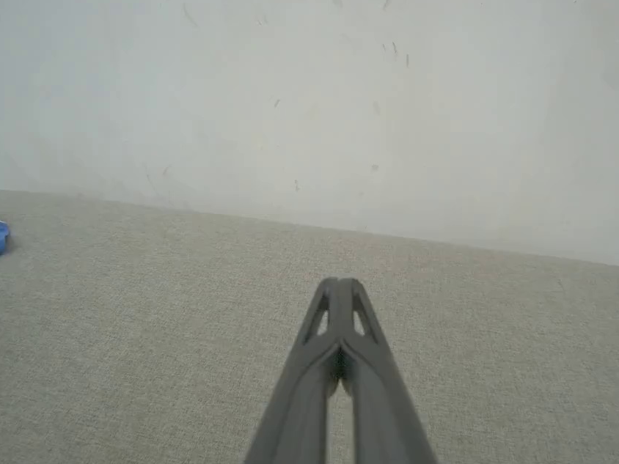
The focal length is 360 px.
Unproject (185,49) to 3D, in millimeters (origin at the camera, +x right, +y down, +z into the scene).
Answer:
(-173, -257, 556)

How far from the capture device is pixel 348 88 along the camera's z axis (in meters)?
0.526

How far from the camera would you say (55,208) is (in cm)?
51.7

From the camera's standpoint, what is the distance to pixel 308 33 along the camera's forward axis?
1.661 feet

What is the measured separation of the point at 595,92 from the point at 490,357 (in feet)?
1.332

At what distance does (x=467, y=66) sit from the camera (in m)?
0.476

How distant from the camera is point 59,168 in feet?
2.360

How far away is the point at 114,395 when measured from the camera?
244 millimetres

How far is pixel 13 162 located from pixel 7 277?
0.495 metres

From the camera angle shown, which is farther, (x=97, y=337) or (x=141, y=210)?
(x=141, y=210)

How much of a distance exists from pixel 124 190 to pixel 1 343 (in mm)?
462

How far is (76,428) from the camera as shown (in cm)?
22.5

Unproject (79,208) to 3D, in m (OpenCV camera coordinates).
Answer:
(-0.309, -0.030, 0.521)

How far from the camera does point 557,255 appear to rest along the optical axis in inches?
22.17

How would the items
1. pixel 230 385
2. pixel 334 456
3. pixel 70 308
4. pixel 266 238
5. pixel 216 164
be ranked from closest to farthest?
1. pixel 334 456
2. pixel 230 385
3. pixel 70 308
4. pixel 266 238
5. pixel 216 164

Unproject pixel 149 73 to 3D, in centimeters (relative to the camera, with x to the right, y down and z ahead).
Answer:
(-23.6, -23.5, 58.6)

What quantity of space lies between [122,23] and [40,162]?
328 millimetres

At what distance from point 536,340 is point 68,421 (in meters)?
0.358

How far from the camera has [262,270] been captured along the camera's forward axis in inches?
14.78

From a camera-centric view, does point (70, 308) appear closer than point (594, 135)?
Yes

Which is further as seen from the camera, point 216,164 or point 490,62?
point 216,164

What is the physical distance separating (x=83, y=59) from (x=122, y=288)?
43.7cm

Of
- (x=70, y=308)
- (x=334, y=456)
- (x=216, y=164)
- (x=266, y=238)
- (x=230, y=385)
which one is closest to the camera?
(x=334, y=456)
